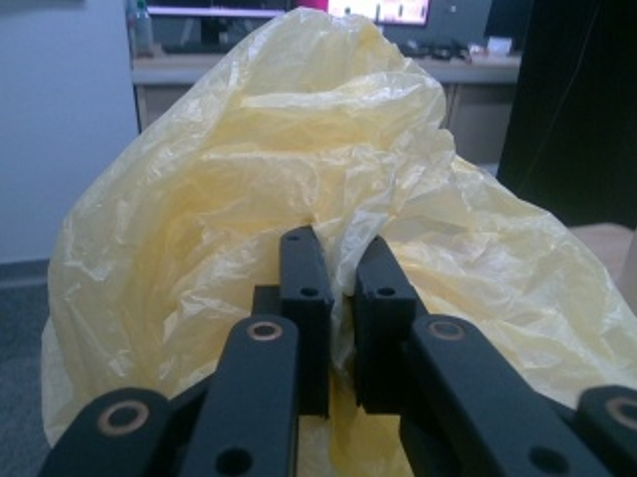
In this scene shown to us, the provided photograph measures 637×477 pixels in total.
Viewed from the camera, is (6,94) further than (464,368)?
Yes

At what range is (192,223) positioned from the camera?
125mm

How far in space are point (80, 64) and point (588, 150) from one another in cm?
164.0

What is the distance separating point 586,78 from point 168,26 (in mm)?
1660

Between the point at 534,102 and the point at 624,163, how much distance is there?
1.131ft

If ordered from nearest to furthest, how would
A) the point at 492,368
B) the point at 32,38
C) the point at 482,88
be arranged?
the point at 492,368 → the point at 32,38 → the point at 482,88

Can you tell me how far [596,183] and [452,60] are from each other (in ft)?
2.233

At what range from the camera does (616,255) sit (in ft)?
2.220

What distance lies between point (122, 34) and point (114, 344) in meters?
1.383

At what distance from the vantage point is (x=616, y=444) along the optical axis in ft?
0.176

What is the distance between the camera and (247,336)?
69 mm

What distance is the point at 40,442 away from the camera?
92.4 cm

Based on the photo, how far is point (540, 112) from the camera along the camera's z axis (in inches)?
59.13

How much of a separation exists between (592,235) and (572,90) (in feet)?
2.976

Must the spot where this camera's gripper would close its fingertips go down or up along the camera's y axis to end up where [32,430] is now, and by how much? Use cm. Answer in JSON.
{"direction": "down", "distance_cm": 43.9}

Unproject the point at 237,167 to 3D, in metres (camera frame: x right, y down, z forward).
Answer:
(-0.024, -0.021, 0.126)

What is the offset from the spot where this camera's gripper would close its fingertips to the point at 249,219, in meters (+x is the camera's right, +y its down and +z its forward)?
(-0.020, -0.013, 0.011)

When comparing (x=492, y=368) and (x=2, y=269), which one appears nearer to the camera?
(x=492, y=368)

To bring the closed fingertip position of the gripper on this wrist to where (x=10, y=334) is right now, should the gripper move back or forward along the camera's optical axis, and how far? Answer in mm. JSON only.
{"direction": "forward", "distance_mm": 1081}

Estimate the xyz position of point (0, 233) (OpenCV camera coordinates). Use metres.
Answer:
(-1.062, -0.017, 1.355)

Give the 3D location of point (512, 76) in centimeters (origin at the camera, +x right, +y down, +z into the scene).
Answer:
(73.7, -62.1, 170.9)

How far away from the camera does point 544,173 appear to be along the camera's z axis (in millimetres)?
1548

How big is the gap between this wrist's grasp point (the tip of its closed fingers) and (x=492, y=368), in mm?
57

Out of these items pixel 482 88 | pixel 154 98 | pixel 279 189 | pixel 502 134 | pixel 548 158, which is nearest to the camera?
pixel 279 189

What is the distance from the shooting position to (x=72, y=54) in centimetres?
119.6

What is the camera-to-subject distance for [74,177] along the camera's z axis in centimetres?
135.7

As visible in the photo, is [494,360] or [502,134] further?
[502,134]
